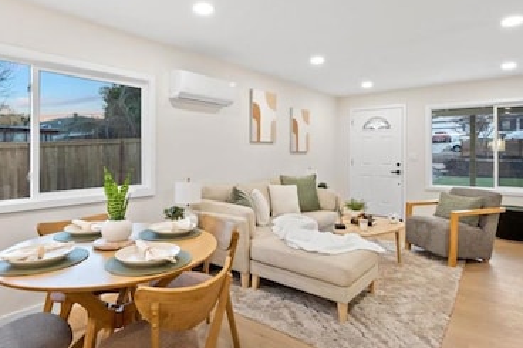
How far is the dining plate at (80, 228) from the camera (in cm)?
204.9
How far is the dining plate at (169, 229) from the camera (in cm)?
207.4
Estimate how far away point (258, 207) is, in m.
3.598
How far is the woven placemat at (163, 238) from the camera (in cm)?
206.6
